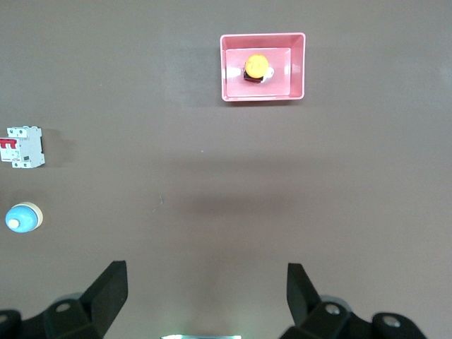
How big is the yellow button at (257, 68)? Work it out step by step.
Physical span ≈ 3.8 cm
Edges: (257, 54), (257, 78)
Span in pixels = 78 - 54 = 24 px
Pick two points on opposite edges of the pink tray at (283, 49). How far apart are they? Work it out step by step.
Physical span ≈ 11.6 cm
Edges: (262, 34), (264, 100)
Span in pixels = sqrt((264 - 262)^2 + (100 - 34)^2) = 66 px
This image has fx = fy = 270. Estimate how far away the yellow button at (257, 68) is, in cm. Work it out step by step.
Depth = focal length * physical span / span in pixels = 270 * 3.8 / 24 = 42.8 cm
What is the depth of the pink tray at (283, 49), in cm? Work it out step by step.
Depth = focal length * physical span / span in pixels = 270 * 11.6 / 66 = 47.5 cm
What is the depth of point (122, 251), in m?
0.613
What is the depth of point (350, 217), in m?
0.602
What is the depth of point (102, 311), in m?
0.121
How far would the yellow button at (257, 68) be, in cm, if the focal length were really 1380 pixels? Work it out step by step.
Depth = focal length * physical span / span in pixels = 1380 * 3.8 / 24 = 218.5 cm
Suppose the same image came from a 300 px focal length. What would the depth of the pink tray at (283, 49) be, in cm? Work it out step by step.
Depth = focal length * physical span / span in pixels = 300 * 11.6 / 66 = 52.7 cm
